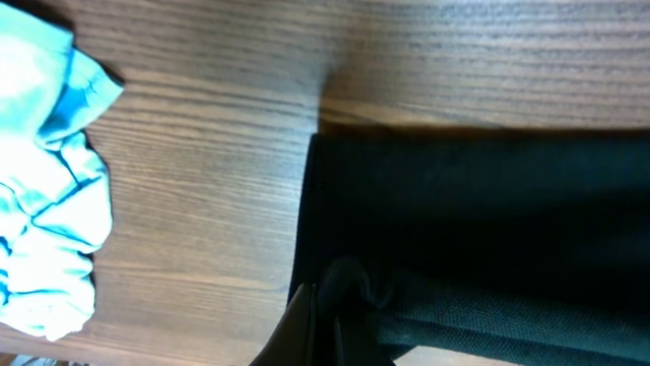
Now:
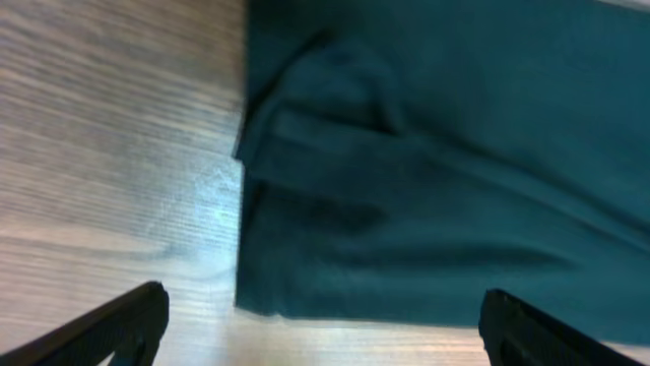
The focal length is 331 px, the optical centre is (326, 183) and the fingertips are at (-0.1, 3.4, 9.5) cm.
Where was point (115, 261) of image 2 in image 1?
[250, 292]
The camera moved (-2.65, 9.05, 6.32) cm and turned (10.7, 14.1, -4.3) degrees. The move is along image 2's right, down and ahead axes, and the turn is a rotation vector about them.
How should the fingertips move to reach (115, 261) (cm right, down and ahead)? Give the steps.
Match in image 1: (250, 292)
Lens distortion: small
Corrected for the turn = (250, 292) rotated by (-10.7, -14.1, 4.3) degrees = (133, 371)
Parallax in y = 371 - 261 = 110 px
Pixels from centre = 371 - 183 = 188 px
Depth = (focal length * move down - pixels from centre * move ahead) / parallax = (331 * 9.05 - 188 * 6.32) / 110 = (2995.55 - 1188.16) / 110 = 1807.39 / 110 = 16.4 cm
Right of the camera = (x - centre x) * depth / focal length = (115 - 326) * 16.4 / 331 = -10.5 cm
Down from the camera = (y - centre y) * depth / focal length = (261 - 183) * 16.4 / 331 = 3.9 cm
Offset = (right, down, depth) - fingertips = (-10.5, 3.9, 16.4) - (-0.1, 3.4, 9.5) = (-10.4, 0.5, 6.9) cm
Between the fingers? no
